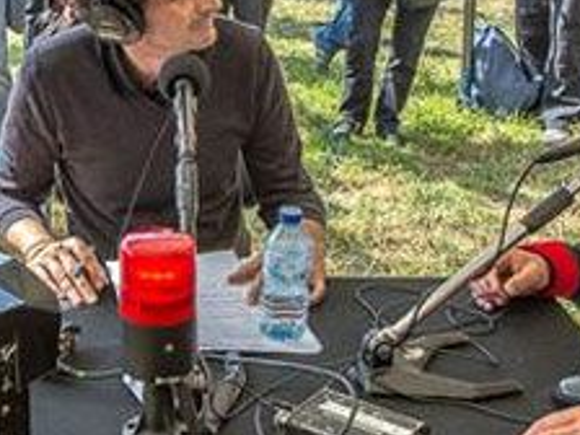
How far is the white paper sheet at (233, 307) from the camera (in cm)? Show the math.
Edge pixels: (197, 344), (322, 344)
True span ≈ 22.7 cm
Span in the image = 322 - 197 = 125 px
Focal length ≈ 1170 px
Distance = focal length × true span / span in the image = 1170 × 22.7 / 125 = 212.5 cm
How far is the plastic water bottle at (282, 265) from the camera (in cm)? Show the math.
Edge pixels: (287, 205), (284, 343)
True span ≈ 25.4 cm
Span in the image = √((287 - 284)² + (343 - 205)²) = 138 px
Distance = focal length × true span / span in the image = 1170 × 25.4 / 138 = 215.3 cm
